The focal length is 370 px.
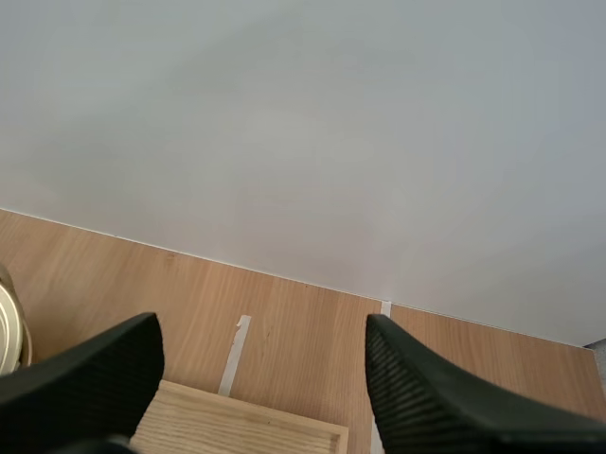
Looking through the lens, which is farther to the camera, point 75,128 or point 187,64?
point 75,128

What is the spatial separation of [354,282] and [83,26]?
34.2 cm

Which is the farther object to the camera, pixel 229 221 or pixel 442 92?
pixel 229 221

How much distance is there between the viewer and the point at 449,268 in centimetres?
37.2

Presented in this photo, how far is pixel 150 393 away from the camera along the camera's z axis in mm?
106

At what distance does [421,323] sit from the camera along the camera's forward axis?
17.67 inches

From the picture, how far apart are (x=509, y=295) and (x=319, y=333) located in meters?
0.212

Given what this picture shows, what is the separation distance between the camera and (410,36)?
19.3cm

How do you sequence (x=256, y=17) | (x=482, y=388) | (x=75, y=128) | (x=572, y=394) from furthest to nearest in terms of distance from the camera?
(x=572, y=394)
(x=75, y=128)
(x=256, y=17)
(x=482, y=388)

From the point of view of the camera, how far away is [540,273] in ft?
1.147

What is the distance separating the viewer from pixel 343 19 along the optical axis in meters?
0.192

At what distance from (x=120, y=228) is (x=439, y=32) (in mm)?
399

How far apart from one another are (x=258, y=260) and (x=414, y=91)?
277 millimetres

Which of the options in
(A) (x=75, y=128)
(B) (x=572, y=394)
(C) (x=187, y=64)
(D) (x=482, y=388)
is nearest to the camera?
(D) (x=482, y=388)

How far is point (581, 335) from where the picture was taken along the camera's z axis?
0.436 metres

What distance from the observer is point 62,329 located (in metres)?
0.393

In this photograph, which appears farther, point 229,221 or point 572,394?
point 572,394

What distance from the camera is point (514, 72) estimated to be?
0.198 meters

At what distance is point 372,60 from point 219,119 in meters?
0.118

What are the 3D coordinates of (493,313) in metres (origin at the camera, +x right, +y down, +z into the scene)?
(0.222, 0.098, 0.430)

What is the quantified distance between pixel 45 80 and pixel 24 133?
8.6 cm

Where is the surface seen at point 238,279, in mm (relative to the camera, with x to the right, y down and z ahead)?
(-83, 60, 452)

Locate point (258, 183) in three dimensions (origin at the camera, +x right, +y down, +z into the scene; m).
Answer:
(-0.040, -0.041, 0.320)
